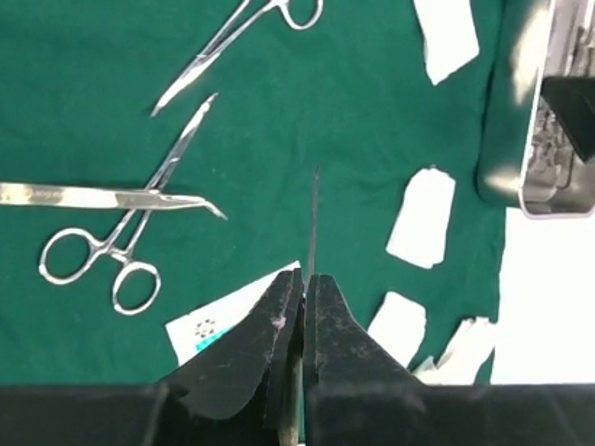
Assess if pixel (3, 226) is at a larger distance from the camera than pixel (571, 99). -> no
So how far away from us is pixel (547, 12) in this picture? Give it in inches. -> 15.7 inches
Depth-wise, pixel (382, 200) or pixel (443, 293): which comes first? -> pixel (382, 200)
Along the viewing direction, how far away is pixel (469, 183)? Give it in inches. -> 17.9 inches
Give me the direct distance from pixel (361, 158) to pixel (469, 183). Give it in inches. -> 4.8 inches
